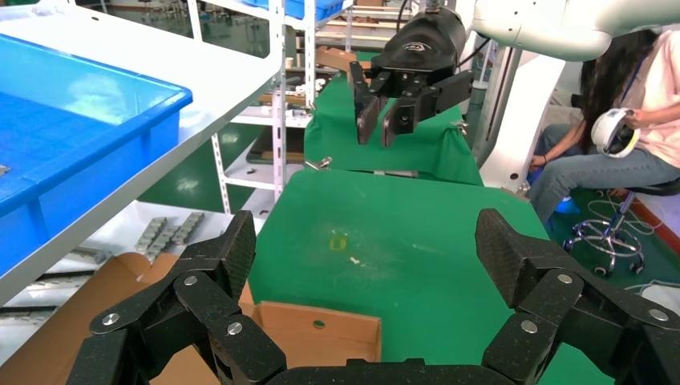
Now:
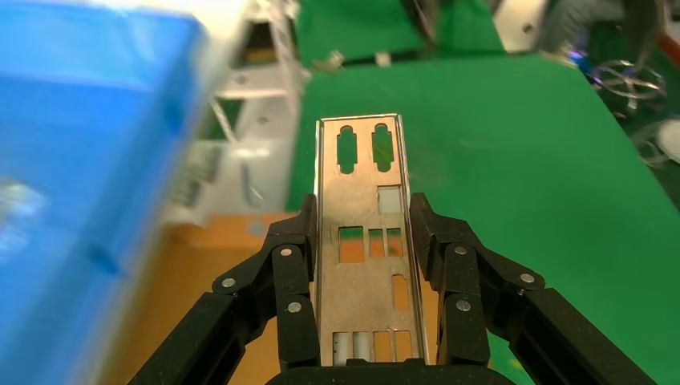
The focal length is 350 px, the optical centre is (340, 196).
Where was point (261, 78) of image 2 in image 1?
[266, 172]
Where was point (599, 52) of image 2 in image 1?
[584, 211]
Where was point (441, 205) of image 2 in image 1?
[381, 294]
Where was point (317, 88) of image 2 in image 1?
[300, 181]
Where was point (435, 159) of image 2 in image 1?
[387, 254]
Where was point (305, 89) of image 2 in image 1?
[289, 179]
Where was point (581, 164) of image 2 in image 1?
hidden
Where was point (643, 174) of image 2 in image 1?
hidden
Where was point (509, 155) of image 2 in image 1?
[454, 263]
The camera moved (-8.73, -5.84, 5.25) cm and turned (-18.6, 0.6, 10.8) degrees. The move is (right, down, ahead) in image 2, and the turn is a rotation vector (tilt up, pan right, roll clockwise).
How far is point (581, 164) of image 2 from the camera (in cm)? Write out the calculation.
Same point in image 1: hidden, so can't triangulate
Estimated depth ≈ 58.1 cm
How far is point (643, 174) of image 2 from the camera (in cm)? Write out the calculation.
Same point in image 1: hidden, so can't triangulate
Estimated depth ≈ 56.0 cm
